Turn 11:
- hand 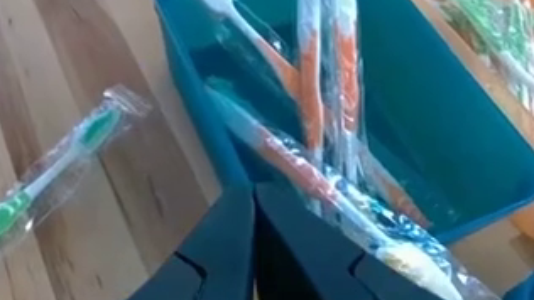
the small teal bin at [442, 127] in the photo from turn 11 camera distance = 29cm
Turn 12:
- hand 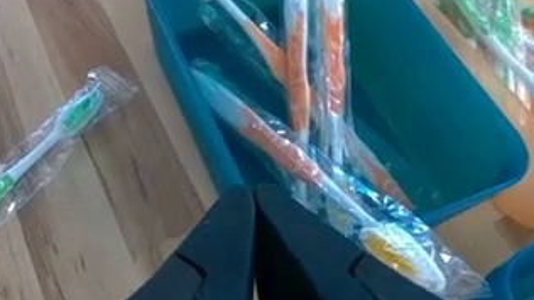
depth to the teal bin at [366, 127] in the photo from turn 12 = 31cm
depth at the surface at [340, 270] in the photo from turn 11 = 7cm
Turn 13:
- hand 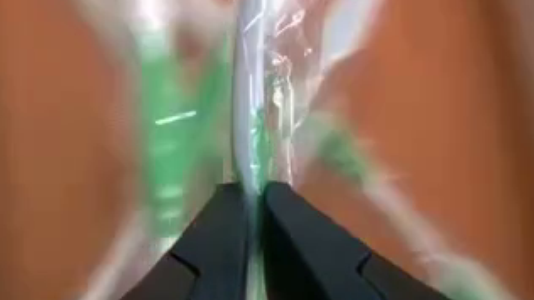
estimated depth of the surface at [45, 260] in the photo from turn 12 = 26cm
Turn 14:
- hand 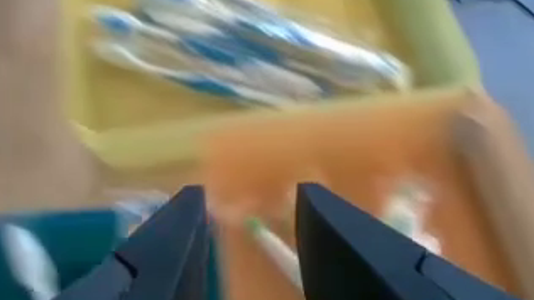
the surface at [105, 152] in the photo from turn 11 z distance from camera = 30cm
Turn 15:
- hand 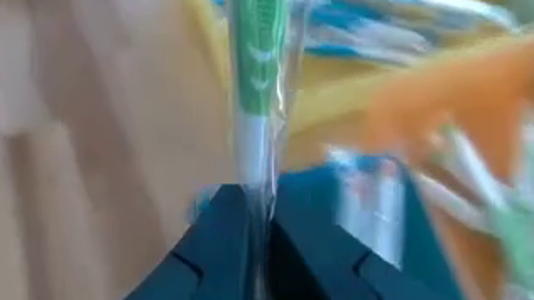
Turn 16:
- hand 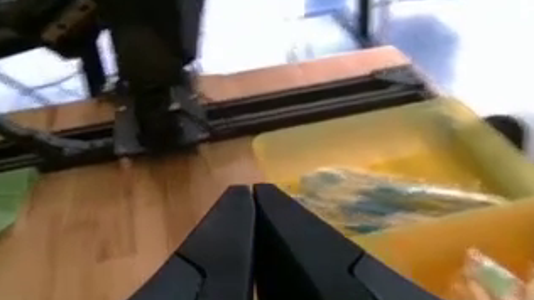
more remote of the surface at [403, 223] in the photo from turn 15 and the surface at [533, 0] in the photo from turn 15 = the surface at [533, 0] in the photo from turn 15
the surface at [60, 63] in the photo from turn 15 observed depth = 38cm
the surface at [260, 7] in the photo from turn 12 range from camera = 33cm
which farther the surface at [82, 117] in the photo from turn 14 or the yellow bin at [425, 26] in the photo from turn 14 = the yellow bin at [425, 26] in the photo from turn 14
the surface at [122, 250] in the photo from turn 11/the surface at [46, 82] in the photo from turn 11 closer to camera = the surface at [122, 250] in the photo from turn 11
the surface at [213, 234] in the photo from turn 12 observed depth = 8cm
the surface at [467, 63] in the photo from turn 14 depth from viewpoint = 37cm
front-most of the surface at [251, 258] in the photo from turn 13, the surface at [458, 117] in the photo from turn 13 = the surface at [251, 258] in the photo from turn 13
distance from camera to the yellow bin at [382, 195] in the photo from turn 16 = 62cm
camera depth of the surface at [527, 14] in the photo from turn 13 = 18cm
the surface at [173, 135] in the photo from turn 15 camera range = 37cm
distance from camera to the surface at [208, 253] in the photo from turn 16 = 7cm
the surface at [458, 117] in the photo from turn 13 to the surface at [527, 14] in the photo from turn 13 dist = 4cm
